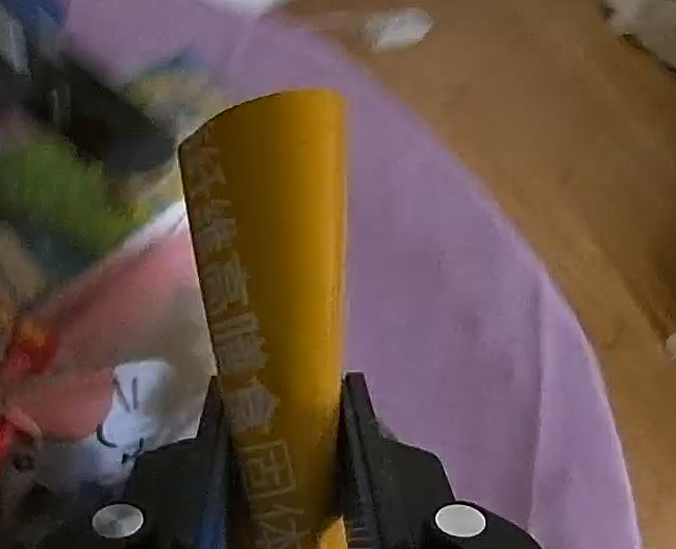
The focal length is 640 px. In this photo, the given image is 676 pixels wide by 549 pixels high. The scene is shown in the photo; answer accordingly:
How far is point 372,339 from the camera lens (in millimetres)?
252

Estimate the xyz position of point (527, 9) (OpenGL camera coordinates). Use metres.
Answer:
(0.592, 0.792, -1.791)

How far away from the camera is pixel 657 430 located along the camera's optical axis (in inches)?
50.60

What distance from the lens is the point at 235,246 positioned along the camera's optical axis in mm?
104

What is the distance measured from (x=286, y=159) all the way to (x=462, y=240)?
204 millimetres

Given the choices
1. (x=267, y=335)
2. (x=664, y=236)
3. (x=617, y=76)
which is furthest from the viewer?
(x=617, y=76)

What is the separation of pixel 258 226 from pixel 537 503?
8.41 inches

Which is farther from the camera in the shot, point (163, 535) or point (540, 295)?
point (540, 295)

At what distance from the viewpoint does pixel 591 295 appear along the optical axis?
1.349 meters

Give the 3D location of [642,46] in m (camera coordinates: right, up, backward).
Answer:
(1.207, 0.866, -2.212)

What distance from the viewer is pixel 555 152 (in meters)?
1.512

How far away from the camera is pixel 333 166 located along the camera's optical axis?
4.19 inches

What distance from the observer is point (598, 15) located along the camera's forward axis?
6.915 ft

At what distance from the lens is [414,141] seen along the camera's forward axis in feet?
1.000

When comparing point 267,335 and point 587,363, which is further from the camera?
point 587,363

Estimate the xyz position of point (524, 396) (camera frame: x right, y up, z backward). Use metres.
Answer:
(0.084, -0.054, -0.277)

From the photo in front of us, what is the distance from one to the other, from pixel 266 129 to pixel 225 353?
0.124 feet

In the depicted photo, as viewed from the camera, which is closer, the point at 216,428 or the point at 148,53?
the point at 216,428

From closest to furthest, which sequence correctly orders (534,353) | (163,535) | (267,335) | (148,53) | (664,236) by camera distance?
(163,535), (267,335), (148,53), (534,353), (664,236)

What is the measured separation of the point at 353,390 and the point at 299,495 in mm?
21

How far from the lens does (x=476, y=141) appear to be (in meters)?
1.358

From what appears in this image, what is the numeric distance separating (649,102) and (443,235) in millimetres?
2063
